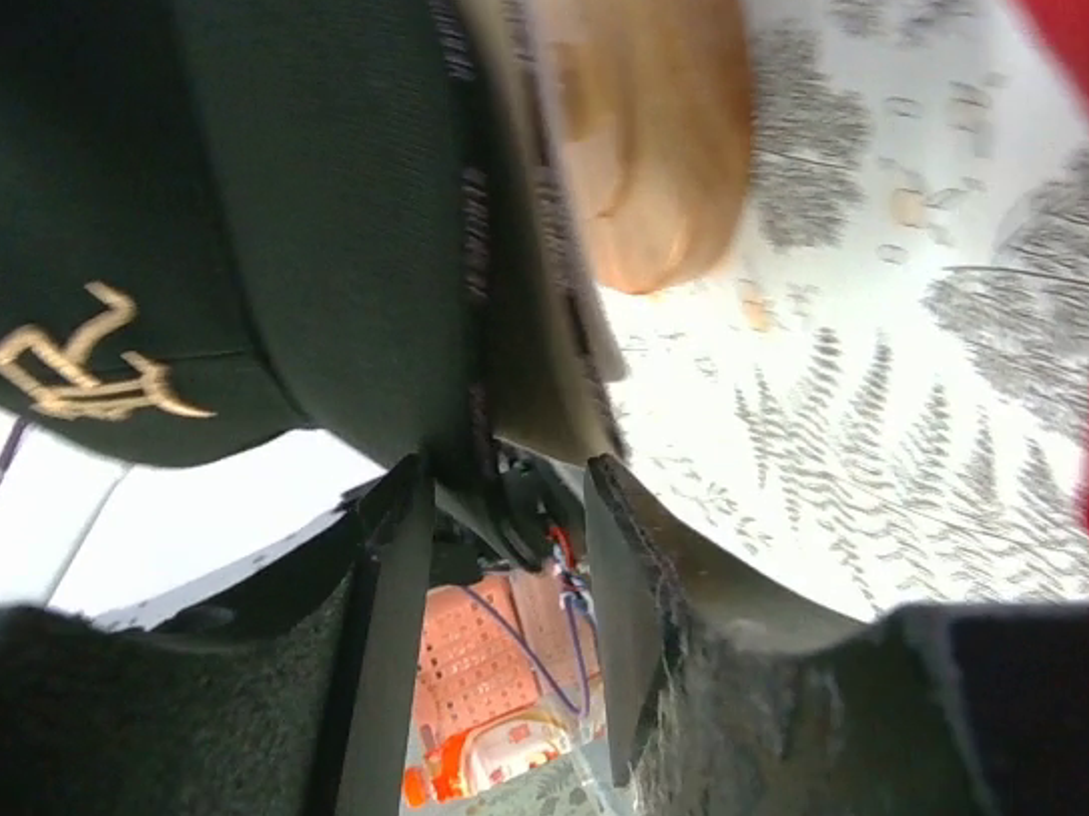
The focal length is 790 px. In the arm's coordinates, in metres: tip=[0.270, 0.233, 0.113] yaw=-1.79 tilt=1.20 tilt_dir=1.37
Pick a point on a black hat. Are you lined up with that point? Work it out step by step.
Black hat: at (213, 195)
Where the gripper would land if it went straight down: (967, 304)
Gap right in the picture ≈ -0.076 m
Gap up in the picture ≈ 0.019 m
Picture right, in the arm's axes = (cos(yaw), sin(yaw)) = (cos(-1.79), sin(-1.79)) = (-0.217, -0.976)
Picture up, in the arm's axes = (-sin(yaw), cos(yaw)) = (0.976, -0.217)
Move = gap right × picture right + gap up × picture up = -0.076 × (-0.217, -0.976) + 0.019 × (0.976, -0.217) = (0.035, 0.070) m
Target = tip + move = (0.270, 0.233) + (0.035, 0.070) = (0.305, 0.303) m
Distance to move = √(0.035² + 0.070²) = 0.078 m
Lined up (within 0.02 m)? 0.078 ≥ 0.02, so no
